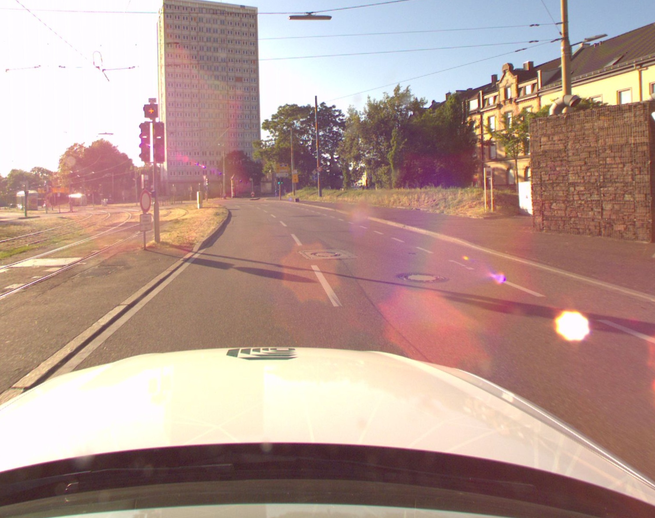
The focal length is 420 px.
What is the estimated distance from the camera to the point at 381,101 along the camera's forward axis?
47.6 m

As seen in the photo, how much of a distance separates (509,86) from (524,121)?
2967 cm

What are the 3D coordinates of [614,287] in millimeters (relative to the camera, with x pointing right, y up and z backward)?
(4167, -339, -7259)

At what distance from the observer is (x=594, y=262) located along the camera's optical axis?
9.20m

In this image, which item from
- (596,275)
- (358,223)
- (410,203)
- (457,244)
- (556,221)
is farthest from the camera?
(410,203)

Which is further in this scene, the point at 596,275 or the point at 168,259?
the point at 168,259

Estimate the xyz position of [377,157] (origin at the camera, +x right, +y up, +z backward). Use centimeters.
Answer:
(522, 1112, -4710)

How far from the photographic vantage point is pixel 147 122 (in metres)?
10.6

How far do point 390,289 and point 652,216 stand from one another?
8.83 m

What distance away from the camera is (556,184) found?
13663 millimetres

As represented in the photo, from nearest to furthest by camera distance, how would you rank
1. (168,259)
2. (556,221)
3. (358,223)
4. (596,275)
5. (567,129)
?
(596,275) → (168,259) → (567,129) → (556,221) → (358,223)

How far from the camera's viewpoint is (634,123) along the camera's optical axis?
11.9m

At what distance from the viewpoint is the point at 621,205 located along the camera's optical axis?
12488mm

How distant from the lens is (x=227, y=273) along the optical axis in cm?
779

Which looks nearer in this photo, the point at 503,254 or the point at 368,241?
the point at 503,254

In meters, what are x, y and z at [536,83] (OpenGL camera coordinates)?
(23.13, 19.72, -49.63)

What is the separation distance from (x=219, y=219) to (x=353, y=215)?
24.5 feet

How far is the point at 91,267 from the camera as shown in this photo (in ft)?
27.1

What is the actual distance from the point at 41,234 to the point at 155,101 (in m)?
9.57

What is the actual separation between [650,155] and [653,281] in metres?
5.94

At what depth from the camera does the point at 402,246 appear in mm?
11605

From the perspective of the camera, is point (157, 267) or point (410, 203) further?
point (410, 203)

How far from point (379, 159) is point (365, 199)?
616 inches
